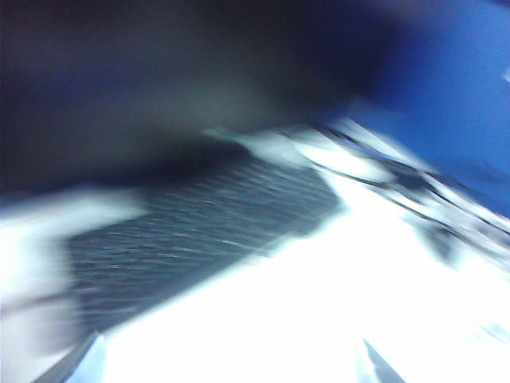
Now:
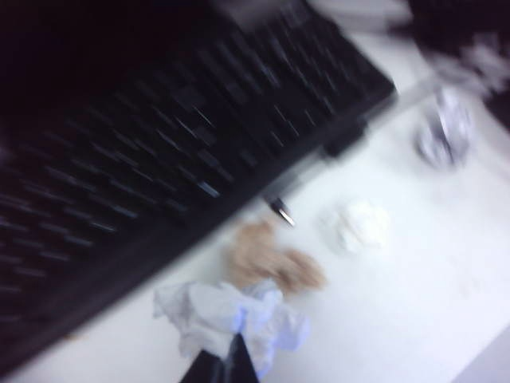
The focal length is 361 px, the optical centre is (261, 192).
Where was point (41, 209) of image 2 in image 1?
[162, 243]
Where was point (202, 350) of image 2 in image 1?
on the gripper
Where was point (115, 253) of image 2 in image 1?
[202, 275]
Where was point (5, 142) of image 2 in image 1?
[140, 202]
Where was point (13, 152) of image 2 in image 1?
[147, 208]
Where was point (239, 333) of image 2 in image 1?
on the gripper
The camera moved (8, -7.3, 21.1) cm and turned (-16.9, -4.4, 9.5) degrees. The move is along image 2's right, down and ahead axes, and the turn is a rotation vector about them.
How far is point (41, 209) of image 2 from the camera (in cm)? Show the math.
Match in image 1: (162, 243)
Lens distortion: small
Corrected for the turn = (162, 243) rotated by (16.9, 4.4, -9.5) degrees = (192, 149)
Shift in x = 192 − 41 = 151 px
Pixels from centre = 192 − 261 = -69 px
Depth = (focal length × move right − pixels from centre × move ahead) / shift = (361 × 8 − (-69) × 21.1) / 151 = (2888 − (-1455.9)) / 151 = 4343.9 / 151 = 28.8 cm
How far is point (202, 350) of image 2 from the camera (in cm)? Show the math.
Match in image 1: it moves with the camera, so can't triangulate
Depth ≈ 8.5 cm
